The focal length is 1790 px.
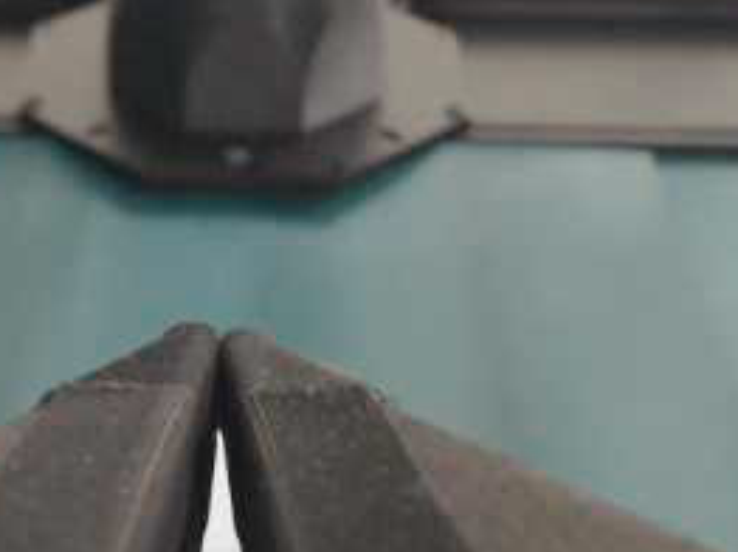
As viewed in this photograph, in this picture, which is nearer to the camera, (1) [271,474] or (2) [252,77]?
(1) [271,474]

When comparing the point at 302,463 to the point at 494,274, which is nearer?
the point at 302,463

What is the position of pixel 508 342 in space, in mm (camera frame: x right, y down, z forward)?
(50, 24, 646)

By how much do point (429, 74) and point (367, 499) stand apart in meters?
0.712

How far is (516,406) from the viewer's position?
61.2cm

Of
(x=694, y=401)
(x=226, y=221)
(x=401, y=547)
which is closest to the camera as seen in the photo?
(x=401, y=547)

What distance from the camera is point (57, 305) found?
648 millimetres

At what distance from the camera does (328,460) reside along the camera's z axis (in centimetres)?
11.9

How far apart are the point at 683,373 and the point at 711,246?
9.8 cm

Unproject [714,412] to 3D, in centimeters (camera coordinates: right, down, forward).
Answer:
(11.7, 4.6, 61.7)

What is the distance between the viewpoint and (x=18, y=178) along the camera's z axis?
0.730 meters

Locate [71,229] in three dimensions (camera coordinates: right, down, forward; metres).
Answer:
(-0.116, -0.018, 0.697)

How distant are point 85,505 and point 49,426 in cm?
1.7

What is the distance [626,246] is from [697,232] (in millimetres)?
35

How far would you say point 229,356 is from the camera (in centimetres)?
15.1

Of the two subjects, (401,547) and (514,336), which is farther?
(514,336)

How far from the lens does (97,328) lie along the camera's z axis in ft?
2.093

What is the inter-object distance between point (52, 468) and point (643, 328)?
56.0cm

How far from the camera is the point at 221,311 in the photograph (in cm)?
65.3

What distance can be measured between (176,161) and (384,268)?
0.346ft

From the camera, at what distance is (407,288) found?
2.208ft

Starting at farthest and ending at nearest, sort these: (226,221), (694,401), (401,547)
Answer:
(226,221) → (694,401) → (401,547)

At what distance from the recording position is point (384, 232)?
0.709 m
